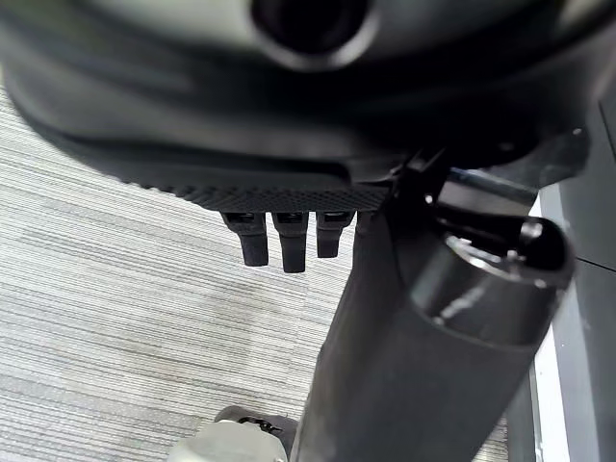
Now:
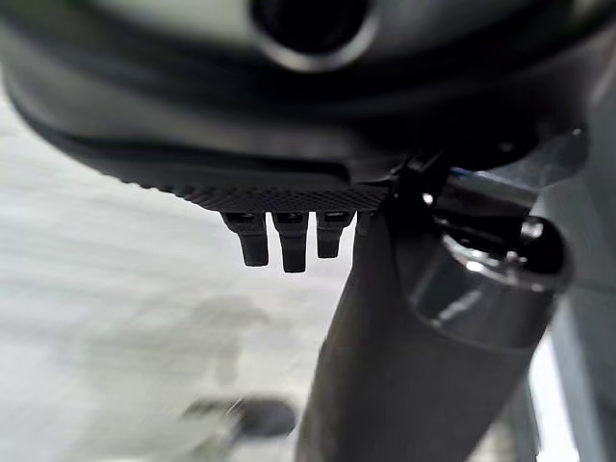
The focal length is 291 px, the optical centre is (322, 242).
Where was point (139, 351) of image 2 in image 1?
[155, 278]
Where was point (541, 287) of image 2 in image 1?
on the gripper
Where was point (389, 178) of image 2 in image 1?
on the gripper
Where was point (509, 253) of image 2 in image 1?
on the gripper
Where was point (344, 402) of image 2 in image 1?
on the gripper
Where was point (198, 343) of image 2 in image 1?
[209, 278]
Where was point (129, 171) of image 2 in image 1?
on the gripper
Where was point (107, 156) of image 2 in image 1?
on the gripper
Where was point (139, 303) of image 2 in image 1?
[159, 236]
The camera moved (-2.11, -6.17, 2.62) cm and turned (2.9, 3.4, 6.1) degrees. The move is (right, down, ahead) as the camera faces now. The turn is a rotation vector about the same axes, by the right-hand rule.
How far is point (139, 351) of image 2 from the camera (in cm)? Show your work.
In image 1: (155, 278)
Lens distortion: small
Without the rotation = (155, 278) rotated by (-2.9, -3.4, -6.1) degrees = (135, 314)
Disparity in y = 314 − 351 = -37 px
Pixels from centre = 314 − 242 = 72 px
Depth = (focal length × move down − pixels from centre × move ahead) / disparity = (291 × (-6.17) − 72 × 2.62) / (-37) = (-1795.47 − 188.64) / (-37) = -1984.11 / (-37) = 53.6 cm
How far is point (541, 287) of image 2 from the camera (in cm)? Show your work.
In image 1: it moves with the camera, so can't triangulate
Depth ≈ 5.6 cm
